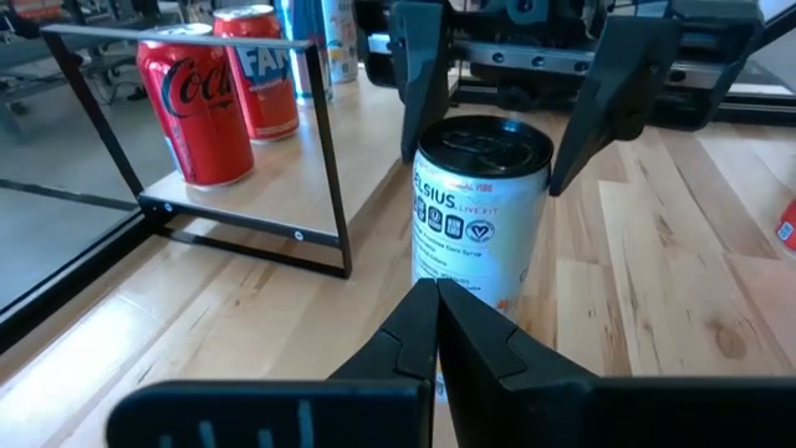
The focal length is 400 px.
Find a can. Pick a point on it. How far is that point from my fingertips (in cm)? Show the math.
Where the fingertips would meet: pixel (437, 298), depth ≈ 11.0 cm
Can: pixel (183, 70), depth ≈ 29.4 cm
Forward = object depth − fingertip depth = 29.4 − 11.0 = 18.4 cm
Right of the fingertips ≈ -17.0 cm
Down from the fingertips ≈ -13.5 cm
Straight-line distance = √(forward² + right² + down²) = √(18.4² + (-17.0)² + (-13.5)²) = 28.5 cm
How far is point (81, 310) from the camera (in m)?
0.305
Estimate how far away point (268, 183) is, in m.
0.359
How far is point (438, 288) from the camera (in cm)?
9.8
